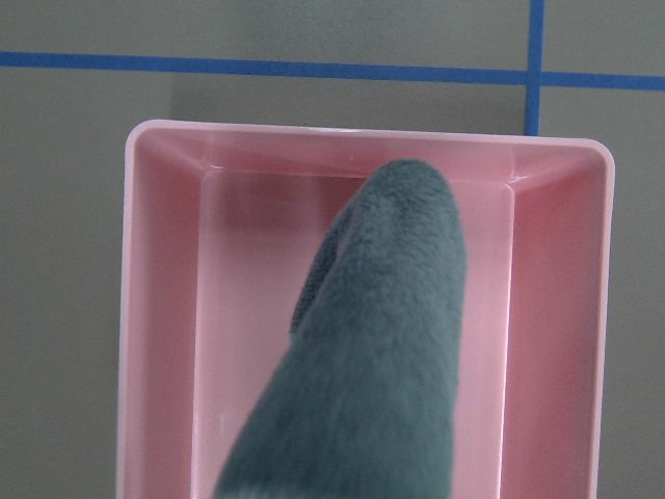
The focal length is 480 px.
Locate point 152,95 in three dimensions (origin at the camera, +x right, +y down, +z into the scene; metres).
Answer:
(-0.130, -0.110, 0.344)

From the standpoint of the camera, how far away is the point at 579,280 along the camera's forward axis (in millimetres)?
268

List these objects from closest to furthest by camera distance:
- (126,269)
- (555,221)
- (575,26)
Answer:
1. (126,269)
2. (555,221)
3. (575,26)

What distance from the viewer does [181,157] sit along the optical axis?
29.4 centimetres

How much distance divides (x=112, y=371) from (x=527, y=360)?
0.958 ft

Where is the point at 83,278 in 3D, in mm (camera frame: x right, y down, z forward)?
(-182, 22, 349)

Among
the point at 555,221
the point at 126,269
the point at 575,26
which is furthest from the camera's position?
the point at 575,26

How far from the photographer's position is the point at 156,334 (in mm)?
273

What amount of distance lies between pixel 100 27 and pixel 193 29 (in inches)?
2.64

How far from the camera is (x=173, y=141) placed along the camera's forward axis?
264mm

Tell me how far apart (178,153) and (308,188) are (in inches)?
3.74

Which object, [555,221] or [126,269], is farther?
[555,221]

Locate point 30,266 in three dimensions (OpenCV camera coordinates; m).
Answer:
(-0.220, 0.014, 0.349)

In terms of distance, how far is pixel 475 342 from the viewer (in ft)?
1.133

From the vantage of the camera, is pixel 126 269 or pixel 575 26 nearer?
pixel 126 269

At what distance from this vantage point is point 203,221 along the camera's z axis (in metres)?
0.341

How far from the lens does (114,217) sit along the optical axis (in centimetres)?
34.7

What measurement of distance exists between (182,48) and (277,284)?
182mm

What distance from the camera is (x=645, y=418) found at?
1.153ft

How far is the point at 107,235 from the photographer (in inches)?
13.68

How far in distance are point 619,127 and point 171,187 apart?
1.023 feet

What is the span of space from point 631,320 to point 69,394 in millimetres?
414
